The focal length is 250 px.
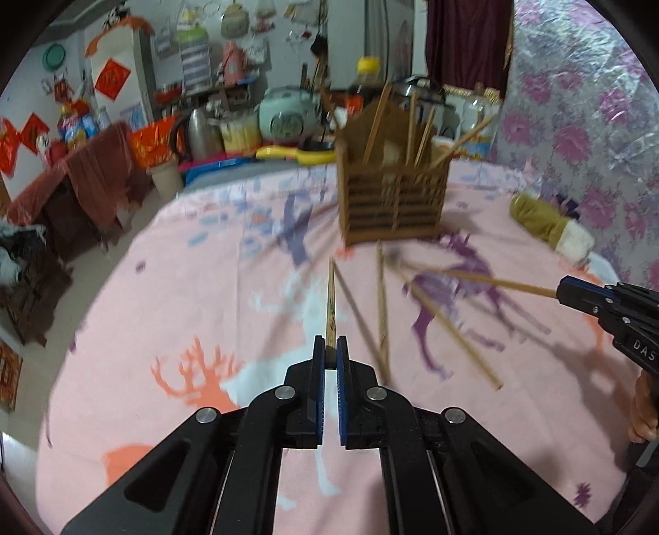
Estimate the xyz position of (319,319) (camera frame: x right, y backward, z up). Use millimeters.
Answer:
(-11, -255, -39)

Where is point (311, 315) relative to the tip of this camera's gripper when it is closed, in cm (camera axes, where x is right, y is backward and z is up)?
(-1.9, -12.9, -0.1)

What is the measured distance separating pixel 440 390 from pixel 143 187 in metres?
2.365

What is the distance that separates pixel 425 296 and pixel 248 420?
247 millimetres

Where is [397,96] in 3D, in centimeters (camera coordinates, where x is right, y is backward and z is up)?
(25.4, -76.0, 70.5)

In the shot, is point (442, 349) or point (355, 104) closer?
point (442, 349)

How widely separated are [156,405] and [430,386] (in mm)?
253

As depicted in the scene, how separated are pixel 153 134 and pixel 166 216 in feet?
5.079

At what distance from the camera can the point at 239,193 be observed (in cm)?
50.3

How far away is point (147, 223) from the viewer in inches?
56.05

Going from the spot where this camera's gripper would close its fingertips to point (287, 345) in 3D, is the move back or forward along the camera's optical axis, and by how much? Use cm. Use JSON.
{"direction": "forward", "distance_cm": 10.3}

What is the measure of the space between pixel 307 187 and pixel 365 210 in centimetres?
23.4

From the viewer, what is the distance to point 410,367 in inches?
8.29

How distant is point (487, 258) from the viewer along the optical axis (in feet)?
1.037

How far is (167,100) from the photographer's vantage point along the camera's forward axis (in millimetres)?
1268

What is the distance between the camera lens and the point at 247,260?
0.329m

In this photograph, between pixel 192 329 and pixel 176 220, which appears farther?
pixel 176 220

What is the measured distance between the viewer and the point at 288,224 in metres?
0.390

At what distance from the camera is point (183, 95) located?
4.428ft

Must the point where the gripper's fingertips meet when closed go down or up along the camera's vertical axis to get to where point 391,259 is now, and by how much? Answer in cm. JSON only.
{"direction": "up", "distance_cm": 6.3}

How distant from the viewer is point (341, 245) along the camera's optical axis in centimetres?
35.0

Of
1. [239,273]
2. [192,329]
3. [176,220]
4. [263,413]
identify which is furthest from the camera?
[176,220]

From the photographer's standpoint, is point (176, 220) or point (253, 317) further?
point (176, 220)

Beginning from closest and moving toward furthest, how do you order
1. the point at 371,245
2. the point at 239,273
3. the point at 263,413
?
the point at 263,413 → the point at 239,273 → the point at 371,245

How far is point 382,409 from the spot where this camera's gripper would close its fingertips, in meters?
0.061

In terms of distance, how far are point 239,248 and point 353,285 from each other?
177mm

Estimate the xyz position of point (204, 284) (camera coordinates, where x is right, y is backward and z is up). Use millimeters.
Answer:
(-164, -300, -5)
